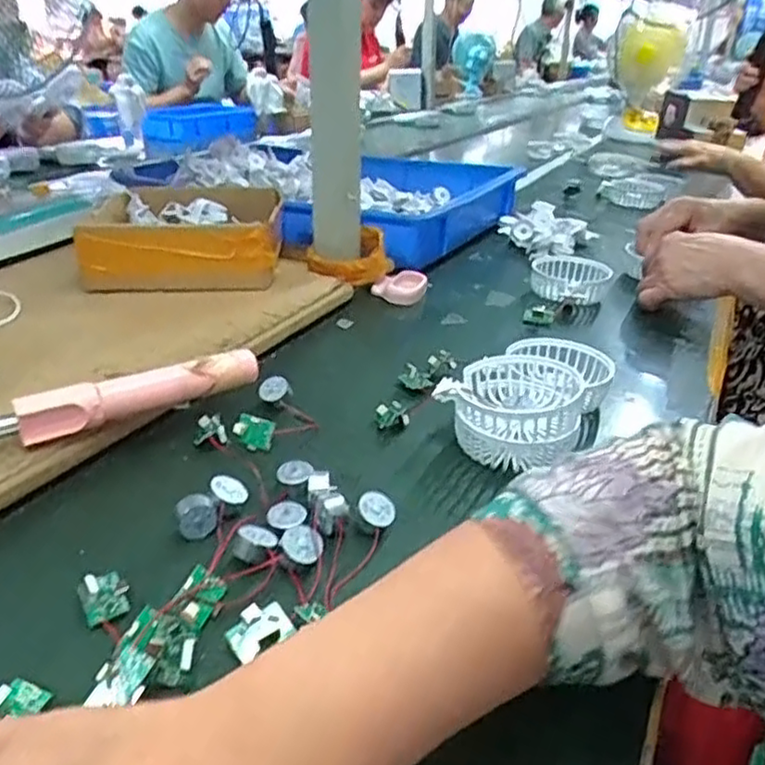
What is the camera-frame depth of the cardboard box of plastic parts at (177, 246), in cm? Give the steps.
Edges: (72, 238), (281, 238)
Physical size across the view ≈ 23.3 cm
Size in pixels = 281 - 72 = 209 px
Focal length ≈ 690 px
Depth = focal length * physical size / size in pixels = 690 * 23.3 / 209 = 76.9 cm
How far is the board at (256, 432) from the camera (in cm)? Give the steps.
Edges: (232, 428), (272, 439)
Physical size across the view ≈ 3.1 cm
Size in pixels = sqrt((272 - 232)^2 + (439 - 428)^2) = 41 px
Depth = focal length * physical size / size in pixels = 690 * 3.1 / 41 = 52.2 cm
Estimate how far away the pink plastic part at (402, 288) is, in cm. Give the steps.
Edges: (370, 287), (426, 290)
Physical size across the view ≈ 6.4 cm
Size in pixels = sqrt((426 - 370)^2 + (290 - 287)^2) = 56 px
Depth = focal length * physical size / size in pixels = 690 * 6.4 / 56 = 78.9 cm
